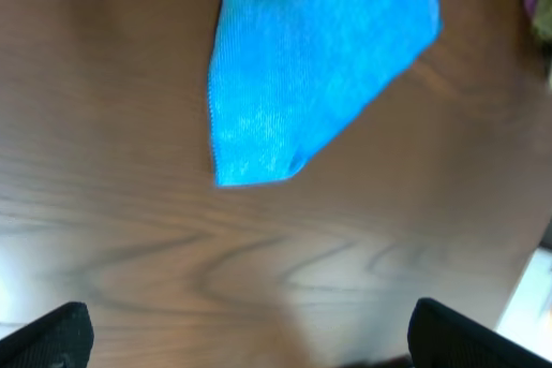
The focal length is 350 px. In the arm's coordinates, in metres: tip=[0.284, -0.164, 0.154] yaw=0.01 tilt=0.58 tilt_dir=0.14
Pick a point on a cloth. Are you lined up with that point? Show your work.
Cloth: at (311, 54)
Spot straight below the gripper: (103, 164)
Offset right in the image ≈ 0.162 m
Offset up in the image ≈ 0.067 m
Image right, in the arm's axes = (cos(yaw), sin(yaw)) = (cos(0.01), sin(0.01)) = (1.000, 0.010)
Image up, in the arm's axes = (-sin(yaw), cos(yaw)) = (-0.010, 1.000)
Move = offset right · image right + offset up · image up = 0.162 · (1.000, 0.010) + 0.067 · (-0.010, 1.000) = (0.161, 0.069) m
Goal = tip + move = (0.284, -0.164) + (0.161, 0.069) = (0.445, -0.095) m
Distance to move = √(0.161² + 0.069²) = 0.175 m
Lined up (within 0.02 m)? 0.175 ≥ 0.02, so no
